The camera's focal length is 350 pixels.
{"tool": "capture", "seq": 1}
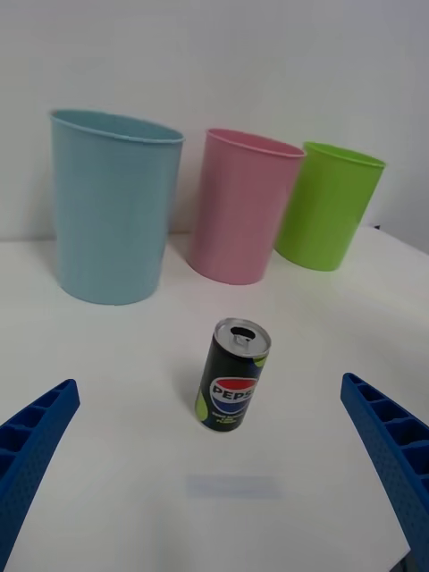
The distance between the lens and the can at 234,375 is 30.5 centimetres.
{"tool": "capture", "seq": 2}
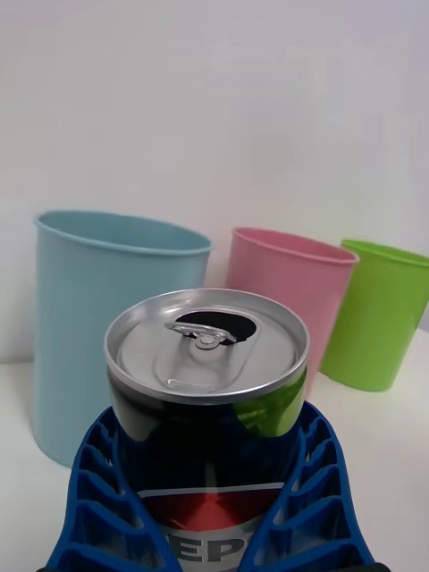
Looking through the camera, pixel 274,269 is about 39.4 centimetres away.
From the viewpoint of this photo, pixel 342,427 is 47.0 centimetres away.
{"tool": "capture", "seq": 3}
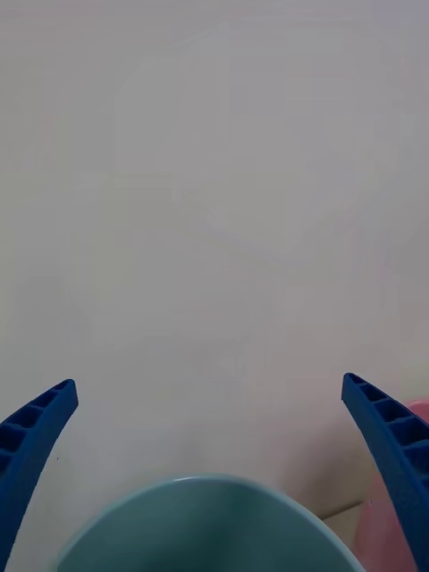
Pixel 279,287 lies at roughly 27.1 centimetres from the camera.
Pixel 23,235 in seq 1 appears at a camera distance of 59.2 centimetres.
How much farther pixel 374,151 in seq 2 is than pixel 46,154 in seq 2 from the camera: 20.5 centimetres.
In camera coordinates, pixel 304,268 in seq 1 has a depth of 71.9 centimetres.
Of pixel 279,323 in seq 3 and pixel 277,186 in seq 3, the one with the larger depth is pixel 279,323 in seq 3.
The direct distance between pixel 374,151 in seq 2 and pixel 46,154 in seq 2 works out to 52.7 centimetres.
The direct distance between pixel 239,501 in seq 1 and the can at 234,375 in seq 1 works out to 10.4 centimetres.
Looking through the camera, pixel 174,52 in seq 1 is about 54.3 centimetres away.
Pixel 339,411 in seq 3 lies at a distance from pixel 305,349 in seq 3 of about 9.4 centimetres.
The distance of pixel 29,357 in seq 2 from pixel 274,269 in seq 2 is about 35.2 centimetres.
